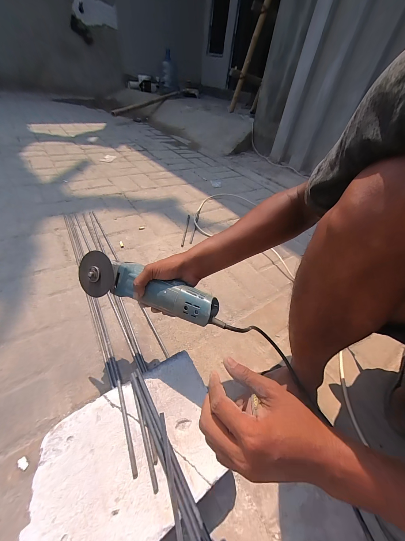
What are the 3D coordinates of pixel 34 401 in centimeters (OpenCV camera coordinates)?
(-32.2, 25.1, 40.3)

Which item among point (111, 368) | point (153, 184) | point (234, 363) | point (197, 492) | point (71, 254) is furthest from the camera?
point (153, 184)

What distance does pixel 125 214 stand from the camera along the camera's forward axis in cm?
94.7

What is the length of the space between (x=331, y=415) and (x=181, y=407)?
0.336m

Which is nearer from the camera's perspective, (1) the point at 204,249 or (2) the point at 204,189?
(1) the point at 204,249

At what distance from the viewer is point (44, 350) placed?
47.7cm

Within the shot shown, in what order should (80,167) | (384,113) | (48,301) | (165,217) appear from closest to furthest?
(384,113)
(48,301)
(165,217)
(80,167)

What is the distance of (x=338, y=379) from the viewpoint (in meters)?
0.509

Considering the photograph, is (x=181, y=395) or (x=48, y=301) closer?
(x=181, y=395)

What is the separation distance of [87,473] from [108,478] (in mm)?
29

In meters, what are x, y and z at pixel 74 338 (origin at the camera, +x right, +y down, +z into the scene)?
(-0.310, 0.163, 0.510)

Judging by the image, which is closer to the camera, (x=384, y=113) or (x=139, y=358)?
(x=384, y=113)

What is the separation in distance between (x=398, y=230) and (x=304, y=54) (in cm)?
207.7

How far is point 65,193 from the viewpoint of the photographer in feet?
3.435

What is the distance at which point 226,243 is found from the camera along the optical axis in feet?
1.243

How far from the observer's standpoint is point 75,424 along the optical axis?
1.085 ft

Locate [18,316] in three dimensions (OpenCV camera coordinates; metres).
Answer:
(-0.461, 0.116, 0.529)

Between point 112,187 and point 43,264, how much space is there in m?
0.652

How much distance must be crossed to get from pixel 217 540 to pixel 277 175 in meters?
1.879

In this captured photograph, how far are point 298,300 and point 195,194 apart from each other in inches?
40.32

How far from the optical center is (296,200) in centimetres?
36.3

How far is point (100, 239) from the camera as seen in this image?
2.609 ft

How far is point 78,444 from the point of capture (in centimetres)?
31.3
